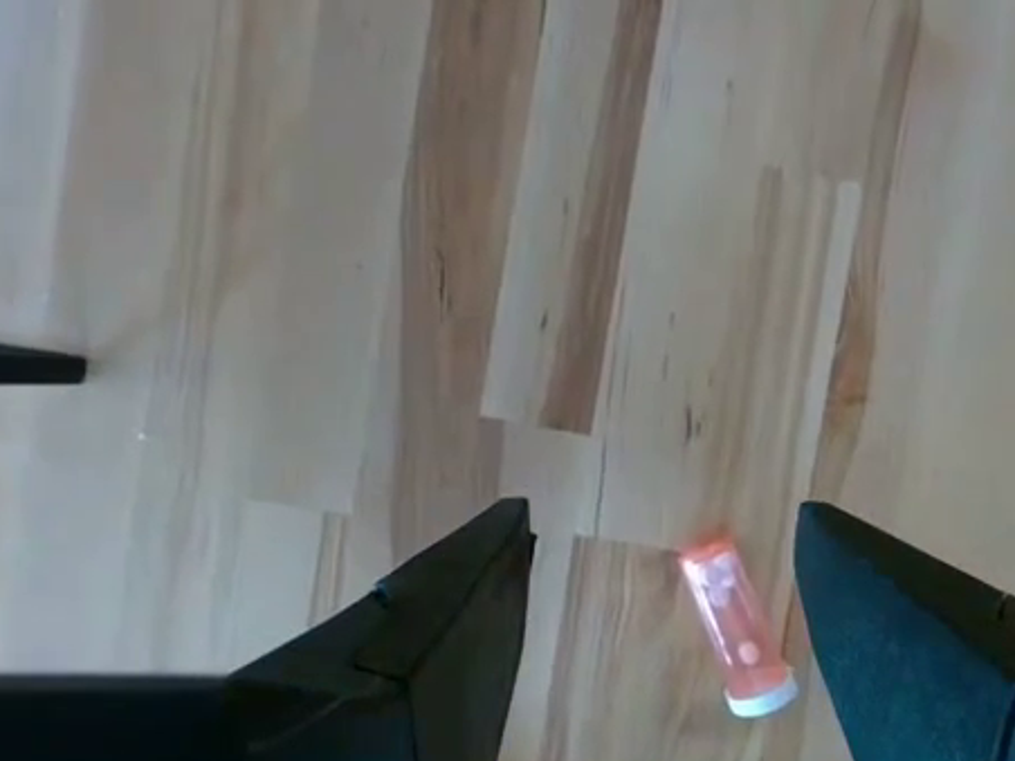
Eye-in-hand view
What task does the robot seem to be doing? It seems to be moving in to pick up a small reddish tube-shaped container with a white end.
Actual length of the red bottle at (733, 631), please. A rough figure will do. 0.07 m.
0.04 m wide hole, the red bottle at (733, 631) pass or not Yep.
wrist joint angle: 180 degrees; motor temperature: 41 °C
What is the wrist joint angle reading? 180 degrees
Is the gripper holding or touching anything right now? The gripper doesn't appear to be holding anything; its jaws are open.
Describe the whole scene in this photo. The camera looks down on a pale wooden surface with light and brown strips of grain. Two dark gripper jaws reach in from the bottom, and a small translucent reddish container with a white end lies between them. The tip of a black object pokes in from the left edge.
